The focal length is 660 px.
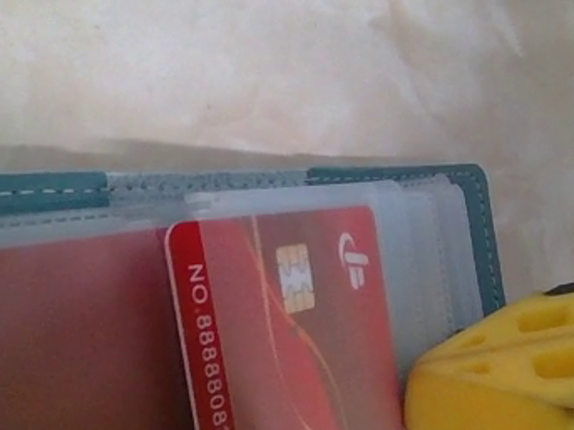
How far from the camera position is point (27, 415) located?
8.3cm

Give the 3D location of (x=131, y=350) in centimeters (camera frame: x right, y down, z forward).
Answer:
(-2.3, 2.0, 9.4)

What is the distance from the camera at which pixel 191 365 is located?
3.45 inches

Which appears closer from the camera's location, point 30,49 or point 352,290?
point 30,49

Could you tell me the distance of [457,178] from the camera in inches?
6.47

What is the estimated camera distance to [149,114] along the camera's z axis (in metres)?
0.111

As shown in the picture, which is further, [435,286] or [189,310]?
[435,286]

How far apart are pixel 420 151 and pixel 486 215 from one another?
26 millimetres

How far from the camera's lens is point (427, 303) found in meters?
0.144

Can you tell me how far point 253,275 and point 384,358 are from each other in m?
0.039

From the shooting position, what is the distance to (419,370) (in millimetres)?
125

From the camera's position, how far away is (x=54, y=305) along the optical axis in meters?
0.087

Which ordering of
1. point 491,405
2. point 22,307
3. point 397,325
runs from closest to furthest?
point 22,307
point 491,405
point 397,325

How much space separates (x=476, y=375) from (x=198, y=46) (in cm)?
7.6

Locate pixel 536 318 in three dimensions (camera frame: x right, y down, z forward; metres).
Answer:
(0.050, 0.021, 0.134)

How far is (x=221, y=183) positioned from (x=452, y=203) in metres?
0.065

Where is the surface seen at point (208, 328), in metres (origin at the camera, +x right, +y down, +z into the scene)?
(-0.011, 0.016, 0.090)

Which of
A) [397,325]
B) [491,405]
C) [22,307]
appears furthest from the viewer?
[397,325]

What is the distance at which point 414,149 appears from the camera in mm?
157

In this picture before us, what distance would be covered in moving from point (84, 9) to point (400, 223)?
0.248 ft

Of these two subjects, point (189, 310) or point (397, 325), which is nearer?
point (189, 310)

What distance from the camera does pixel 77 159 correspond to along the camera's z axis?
0.333 ft
